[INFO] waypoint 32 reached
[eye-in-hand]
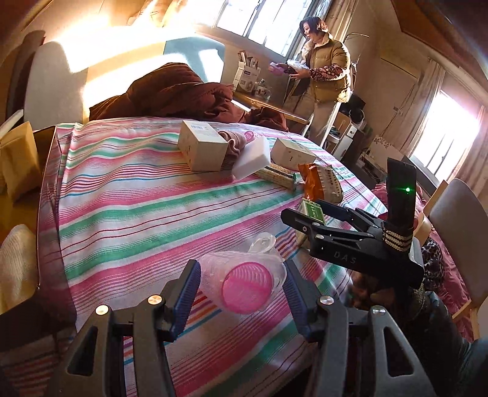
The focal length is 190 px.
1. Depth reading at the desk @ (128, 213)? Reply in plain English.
The distance from the camera to the desk @ (128, 213) is 171 mm.
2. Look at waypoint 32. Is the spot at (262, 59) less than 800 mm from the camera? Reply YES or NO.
NO
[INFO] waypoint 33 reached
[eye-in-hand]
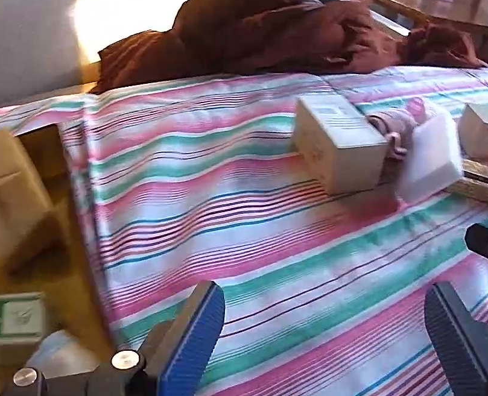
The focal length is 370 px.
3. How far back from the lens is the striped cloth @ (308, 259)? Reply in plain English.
From the viewpoint of this photo, the striped cloth @ (308, 259) is 264 mm away.
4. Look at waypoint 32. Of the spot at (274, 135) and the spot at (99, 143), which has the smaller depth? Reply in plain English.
Between the spot at (274, 135) and the spot at (99, 143), the one more in the foreground is the spot at (99, 143).
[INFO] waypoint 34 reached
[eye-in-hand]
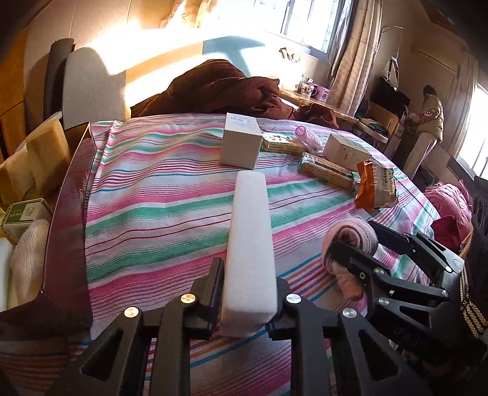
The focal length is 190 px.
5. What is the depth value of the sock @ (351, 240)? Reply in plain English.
The sock @ (351, 240) appears at a camera distance of 128 mm.
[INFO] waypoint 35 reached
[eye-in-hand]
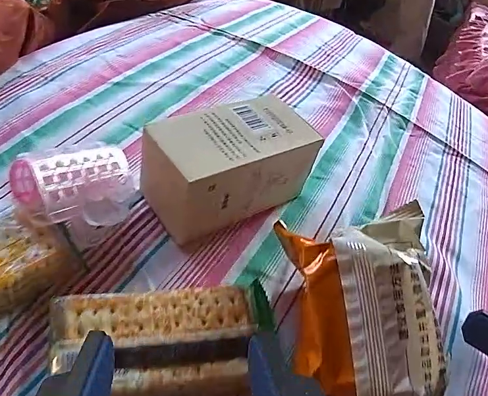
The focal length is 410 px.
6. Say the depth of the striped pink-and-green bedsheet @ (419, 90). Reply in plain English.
The distance from the camera to the striped pink-and-green bedsheet @ (419, 90) is 475 mm.
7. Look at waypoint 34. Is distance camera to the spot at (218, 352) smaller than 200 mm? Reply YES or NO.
YES
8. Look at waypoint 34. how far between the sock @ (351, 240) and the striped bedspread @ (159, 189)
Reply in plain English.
Between the sock @ (351, 240) and the striped bedspread @ (159, 189), the distance is 187 mm.
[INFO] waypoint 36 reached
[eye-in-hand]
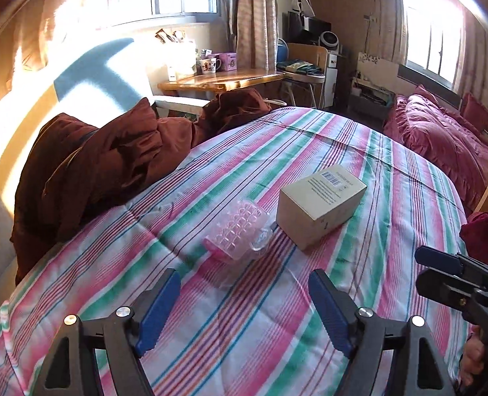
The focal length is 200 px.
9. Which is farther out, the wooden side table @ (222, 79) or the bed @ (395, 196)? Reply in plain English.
Of the wooden side table @ (222, 79) and the bed @ (395, 196), the more remote from the camera is the wooden side table.
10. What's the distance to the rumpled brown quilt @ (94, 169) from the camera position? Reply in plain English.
Seen from the camera, the rumpled brown quilt @ (94, 169) lies at a depth of 189 mm.
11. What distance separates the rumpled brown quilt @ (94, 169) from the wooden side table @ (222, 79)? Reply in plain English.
The straight-line distance between the rumpled brown quilt @ (94, 169) and the wooden side table @ (222, 79) is 807 mm.
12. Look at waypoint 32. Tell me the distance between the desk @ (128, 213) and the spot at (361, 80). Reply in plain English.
The estimated distance from the spot at (361, 80) to the desk @ (128, 213) is 3372 mm.
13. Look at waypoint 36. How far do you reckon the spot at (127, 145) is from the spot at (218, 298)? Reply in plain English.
The spot at (127, 145) and the spot at (218, 298) are 214 mm apart.
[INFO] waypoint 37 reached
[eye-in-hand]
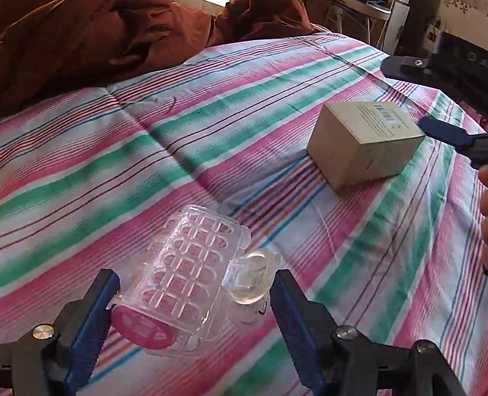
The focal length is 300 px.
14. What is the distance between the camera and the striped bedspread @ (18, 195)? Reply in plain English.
In this image, the depth of the striped bedspread @ (18, 195) is roughly 166 mm.
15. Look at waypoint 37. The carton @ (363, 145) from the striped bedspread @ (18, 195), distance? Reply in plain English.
A straight line from the carton @ (363, 145) to the striped bedspread @ (18, 195) would be 253 mm long.
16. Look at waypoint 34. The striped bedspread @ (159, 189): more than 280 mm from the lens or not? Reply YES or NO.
NO
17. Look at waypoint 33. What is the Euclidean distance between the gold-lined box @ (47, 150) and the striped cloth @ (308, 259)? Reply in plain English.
A string stretched from the gold-lined box @ (47, 150) to the striped cloth @ (308, 259) would measure 244 mm.
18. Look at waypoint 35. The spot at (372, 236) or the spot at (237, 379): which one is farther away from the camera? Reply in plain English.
From the camera's viewpoint, the farther of the spot at (372, 236) and the spot at (237, 379) is the spot at (372, 236).
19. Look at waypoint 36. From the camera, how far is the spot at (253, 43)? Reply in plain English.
The spot at (253, 43) sits 1171 mm from the camera.
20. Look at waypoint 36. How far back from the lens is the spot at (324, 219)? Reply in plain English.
The spot at (324, 219) is at a depth of 181 mm.
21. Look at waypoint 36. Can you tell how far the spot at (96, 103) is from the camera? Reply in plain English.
The picture puts the spot at (96, 103) at a depth of 540 mm.
